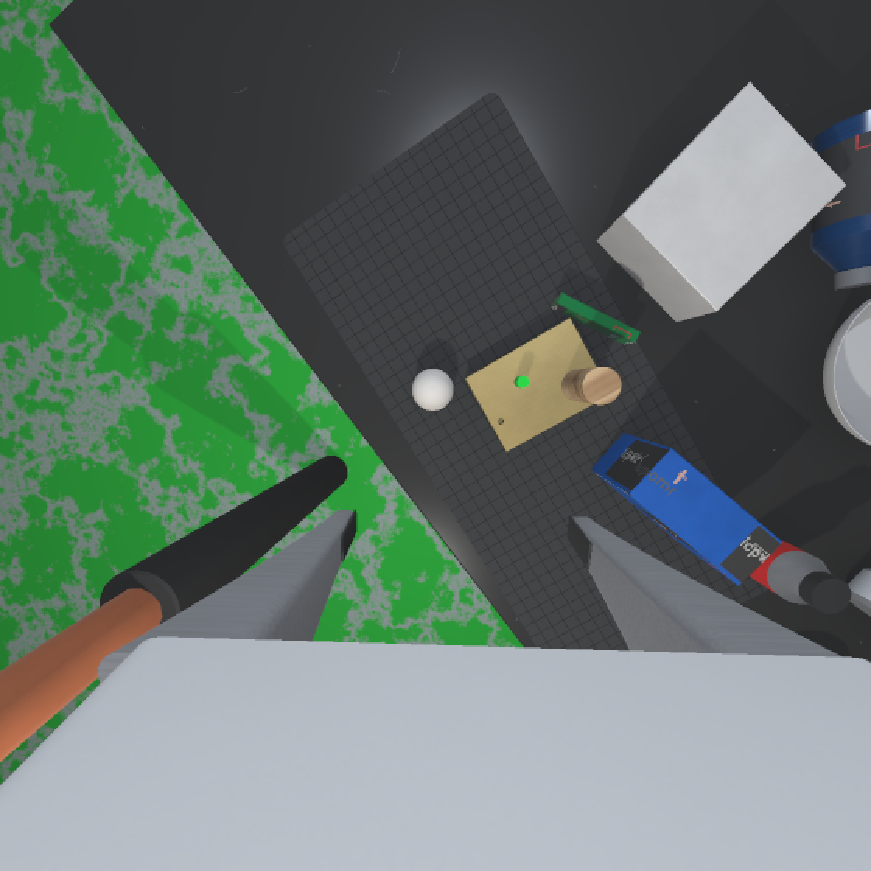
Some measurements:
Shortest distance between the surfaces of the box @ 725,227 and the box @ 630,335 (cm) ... 3.8 centimeters
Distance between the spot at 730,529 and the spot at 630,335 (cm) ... 18.1 centimeters
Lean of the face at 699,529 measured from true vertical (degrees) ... 90°
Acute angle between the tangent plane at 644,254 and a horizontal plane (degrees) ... 90°
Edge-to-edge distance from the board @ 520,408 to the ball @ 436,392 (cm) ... 1.3 centimeters
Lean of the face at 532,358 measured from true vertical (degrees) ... 90°
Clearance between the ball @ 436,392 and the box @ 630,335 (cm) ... 11.7 centimeters
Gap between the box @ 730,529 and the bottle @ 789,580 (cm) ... 3.9 centimeters
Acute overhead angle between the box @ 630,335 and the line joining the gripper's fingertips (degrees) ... 25°
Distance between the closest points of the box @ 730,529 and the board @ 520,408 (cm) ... 4.4 centimeters
